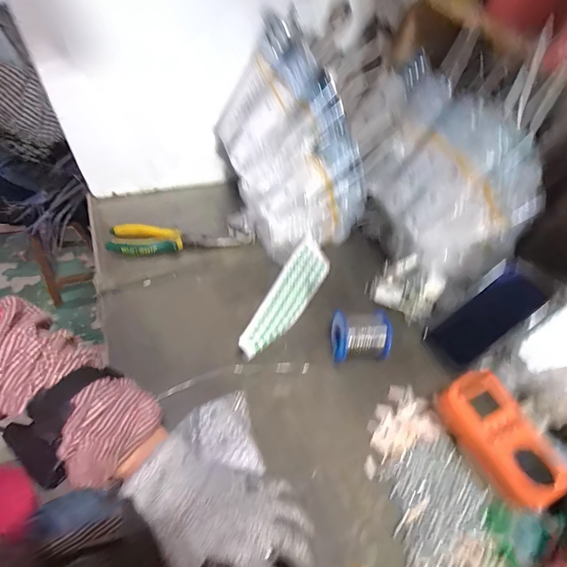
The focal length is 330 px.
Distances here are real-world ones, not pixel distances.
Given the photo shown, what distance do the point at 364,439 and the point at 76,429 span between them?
298 mm

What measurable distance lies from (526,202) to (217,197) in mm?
477

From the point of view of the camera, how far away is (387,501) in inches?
13.74

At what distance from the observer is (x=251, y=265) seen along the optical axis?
0.530 m

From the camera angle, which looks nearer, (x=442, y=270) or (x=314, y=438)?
(x=314, y=438)

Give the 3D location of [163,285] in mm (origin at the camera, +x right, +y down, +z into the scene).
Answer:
(-177, 4, 489)

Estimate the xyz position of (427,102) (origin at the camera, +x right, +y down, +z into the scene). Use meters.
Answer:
(0.196, -0.245, 0.465)

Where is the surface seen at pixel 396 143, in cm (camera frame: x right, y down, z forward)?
(16.6, -20.5, 49.8)

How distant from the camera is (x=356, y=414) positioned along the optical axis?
1.322ft

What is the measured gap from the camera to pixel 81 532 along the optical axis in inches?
16.16

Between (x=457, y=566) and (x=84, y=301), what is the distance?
1.449m

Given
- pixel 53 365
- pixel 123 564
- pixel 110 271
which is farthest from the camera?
pixel 110 271

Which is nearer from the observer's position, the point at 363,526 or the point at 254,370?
the point at 363,526

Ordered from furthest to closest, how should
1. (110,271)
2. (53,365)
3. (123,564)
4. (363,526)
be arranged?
(110,271)
(123,564)
(363,526)
(53,365)

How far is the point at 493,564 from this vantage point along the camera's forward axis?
0.311 m

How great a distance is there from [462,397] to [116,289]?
0.474 m

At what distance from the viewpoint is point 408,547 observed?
324mm

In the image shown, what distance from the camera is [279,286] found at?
1.509 feet

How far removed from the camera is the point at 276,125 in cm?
47.3

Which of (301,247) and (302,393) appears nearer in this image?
(302,393)

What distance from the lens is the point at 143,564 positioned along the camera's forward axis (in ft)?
1.299

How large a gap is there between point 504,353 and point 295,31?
0.525 meters

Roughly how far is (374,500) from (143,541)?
302mm
